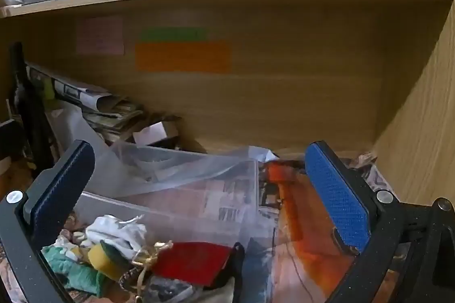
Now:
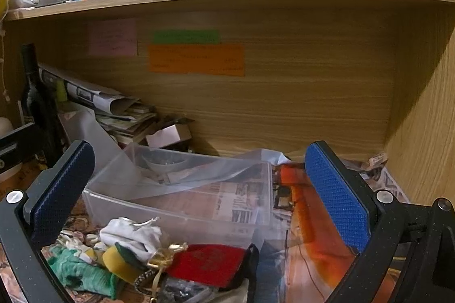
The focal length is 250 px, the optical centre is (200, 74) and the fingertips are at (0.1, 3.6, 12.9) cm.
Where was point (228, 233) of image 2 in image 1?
[215, 231]
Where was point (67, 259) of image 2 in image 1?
[53, 257]
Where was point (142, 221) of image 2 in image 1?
[127, 219]
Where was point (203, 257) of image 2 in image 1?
[189, 256]
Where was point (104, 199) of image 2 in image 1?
[92, 197]
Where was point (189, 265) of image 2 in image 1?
[174, 263]
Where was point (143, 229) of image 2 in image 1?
[128, 227]
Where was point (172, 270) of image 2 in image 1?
[157, 268]
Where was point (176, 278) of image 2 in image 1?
[161, 277]
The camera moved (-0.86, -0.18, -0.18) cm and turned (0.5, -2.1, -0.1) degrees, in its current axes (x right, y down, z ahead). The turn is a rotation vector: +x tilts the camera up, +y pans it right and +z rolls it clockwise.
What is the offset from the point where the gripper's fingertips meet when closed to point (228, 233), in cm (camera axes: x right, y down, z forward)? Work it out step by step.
In image 1: (215, 231)
Lens distortion: too large to triangulate
Depth ≈ 26.0 cm
Right of the camera ≈ 3.4 cm
Down from the camera ≈ 19.6 cm
Offset = (right, down, depth) − fingertips = (3.4, 19.6, 26.0) − (0.1, 3.6, 12.9) = (3.3, 16.0, 13.1) cm
If I closed now, would that point be between the fingertips? no
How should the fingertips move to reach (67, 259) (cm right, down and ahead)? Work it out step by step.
In image 1: (53, 257)
Lens distortion: too large to triangulate
Depth ≈ 20.9 cm
Right of the camera ≈ -16.4 cm
Down from the camera ≈ 22.8 cm
Offset = (right, down, depth) − fingertips = (-16.4, 22.8, 20.9) − (0.1, 3.6, 12.9) = (-16.5, 19.2, 8.0) cm
If I closed now, would that point be between the fingertips? no
